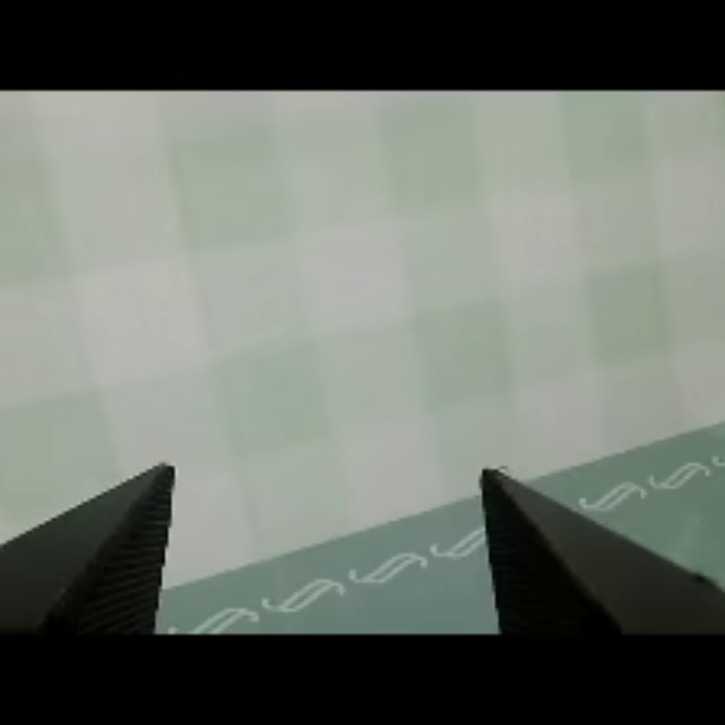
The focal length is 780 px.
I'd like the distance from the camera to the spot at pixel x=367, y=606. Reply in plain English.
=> Roughly 0.300 m.
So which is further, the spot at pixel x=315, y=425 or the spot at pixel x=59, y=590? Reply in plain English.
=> The spot at pixel x=315, y=425 is further away.
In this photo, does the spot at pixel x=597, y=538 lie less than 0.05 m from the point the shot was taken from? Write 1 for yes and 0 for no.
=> 0
